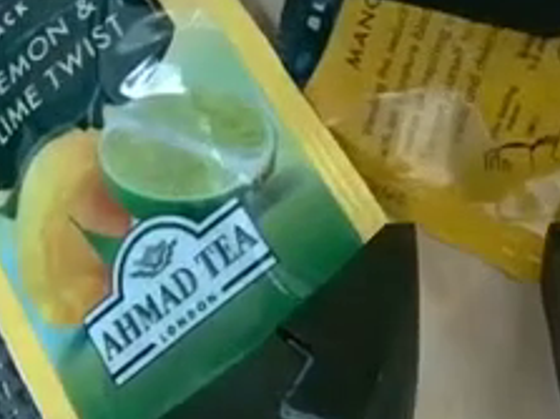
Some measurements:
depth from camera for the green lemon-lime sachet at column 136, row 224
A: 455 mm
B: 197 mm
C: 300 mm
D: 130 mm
D
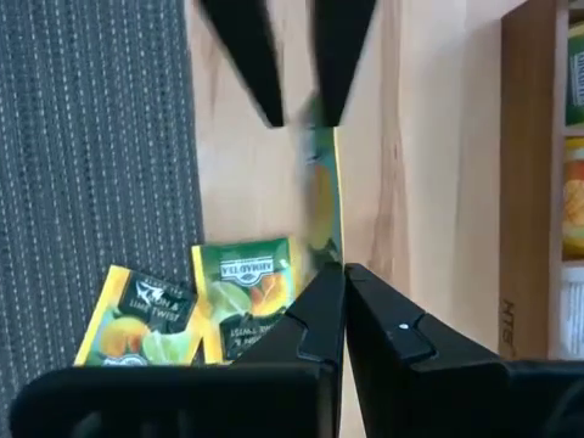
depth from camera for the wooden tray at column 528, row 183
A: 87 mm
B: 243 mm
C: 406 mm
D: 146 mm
B
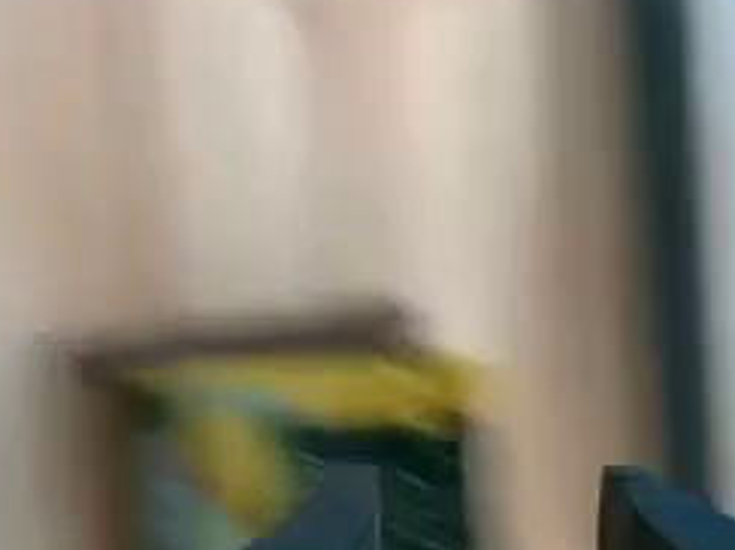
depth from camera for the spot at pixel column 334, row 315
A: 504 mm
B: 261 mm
B
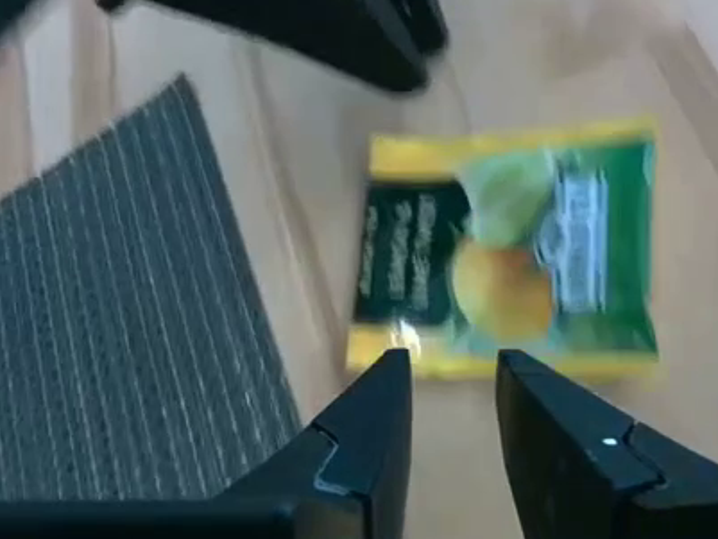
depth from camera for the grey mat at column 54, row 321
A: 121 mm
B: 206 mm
B
